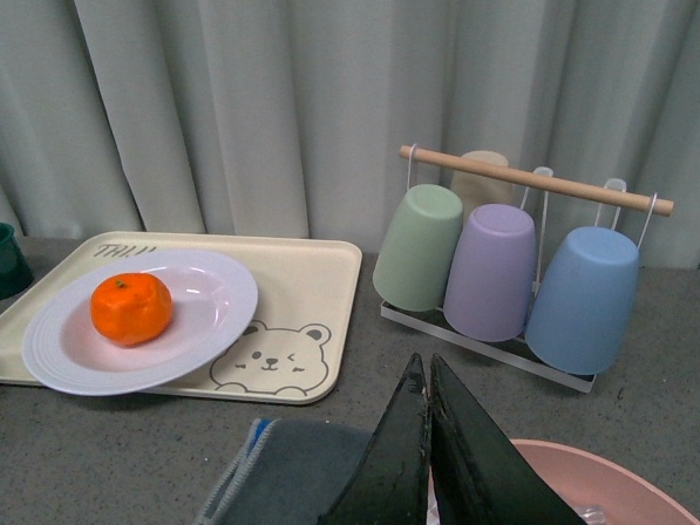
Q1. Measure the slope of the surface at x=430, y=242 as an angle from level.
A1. 86°.

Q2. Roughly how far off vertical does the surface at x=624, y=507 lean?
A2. 16°.

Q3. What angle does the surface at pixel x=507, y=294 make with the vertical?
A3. 3°.

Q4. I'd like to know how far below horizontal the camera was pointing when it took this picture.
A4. 33°.

